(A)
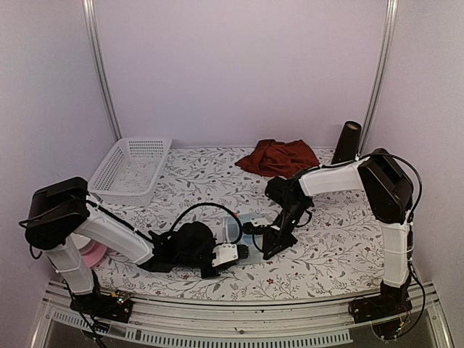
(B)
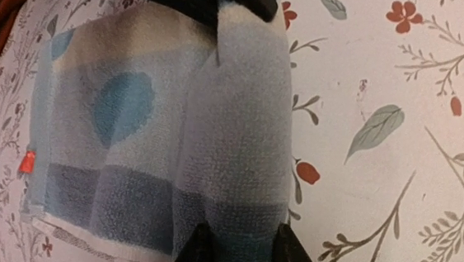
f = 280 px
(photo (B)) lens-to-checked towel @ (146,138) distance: 12 cm
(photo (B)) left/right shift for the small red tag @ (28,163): left by 16 cm
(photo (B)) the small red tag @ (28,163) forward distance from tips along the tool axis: 7 cm
